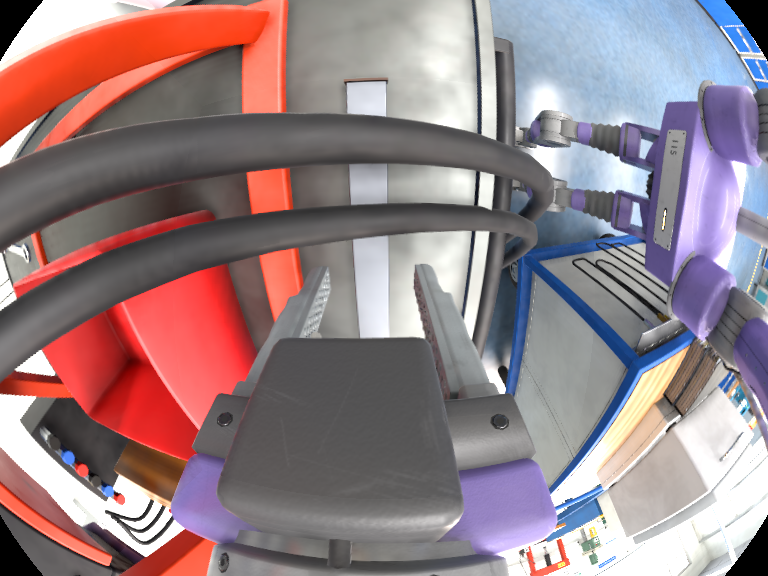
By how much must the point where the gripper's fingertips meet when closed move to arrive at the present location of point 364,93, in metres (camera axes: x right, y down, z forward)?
(-0.004, -0.111, -0.035)

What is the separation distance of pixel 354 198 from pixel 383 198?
0.019 m

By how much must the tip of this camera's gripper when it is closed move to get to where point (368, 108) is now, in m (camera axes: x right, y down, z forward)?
(-0.002, -0.102, -0.030)

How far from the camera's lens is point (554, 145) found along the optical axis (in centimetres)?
61.8

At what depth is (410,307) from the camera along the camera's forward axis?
0.717ft

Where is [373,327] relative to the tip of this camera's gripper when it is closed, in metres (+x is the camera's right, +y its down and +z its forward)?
(-0.001, 0.038, 0.044)

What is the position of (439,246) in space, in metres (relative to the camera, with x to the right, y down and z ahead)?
(0.041, -0.031, 0.194)

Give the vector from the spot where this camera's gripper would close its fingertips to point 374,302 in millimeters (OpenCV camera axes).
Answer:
(1, 18, 33)

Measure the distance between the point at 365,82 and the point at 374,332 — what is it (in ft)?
0.597

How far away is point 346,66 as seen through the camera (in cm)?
13.3

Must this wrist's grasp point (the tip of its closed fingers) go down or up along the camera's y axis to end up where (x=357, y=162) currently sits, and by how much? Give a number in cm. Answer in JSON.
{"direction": "up", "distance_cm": 4.9}

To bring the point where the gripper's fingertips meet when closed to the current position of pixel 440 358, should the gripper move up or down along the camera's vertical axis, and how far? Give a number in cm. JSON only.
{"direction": "down", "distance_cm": 3.2}

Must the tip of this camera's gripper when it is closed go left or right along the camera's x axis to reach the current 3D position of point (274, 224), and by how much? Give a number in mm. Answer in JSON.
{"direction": "left", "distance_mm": 36}

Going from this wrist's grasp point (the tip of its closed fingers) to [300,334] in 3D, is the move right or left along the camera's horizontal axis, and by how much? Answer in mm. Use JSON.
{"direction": "left", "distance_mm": 26}

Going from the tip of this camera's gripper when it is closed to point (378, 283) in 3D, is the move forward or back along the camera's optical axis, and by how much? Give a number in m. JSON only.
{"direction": "forward", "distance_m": 0.026}

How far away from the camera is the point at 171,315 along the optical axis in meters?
0.119

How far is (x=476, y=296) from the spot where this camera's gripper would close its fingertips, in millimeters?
90

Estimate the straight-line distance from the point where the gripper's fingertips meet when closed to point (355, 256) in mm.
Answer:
25

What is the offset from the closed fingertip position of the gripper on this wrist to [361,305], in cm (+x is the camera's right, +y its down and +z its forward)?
(-0.9, 2.0, 3.5)
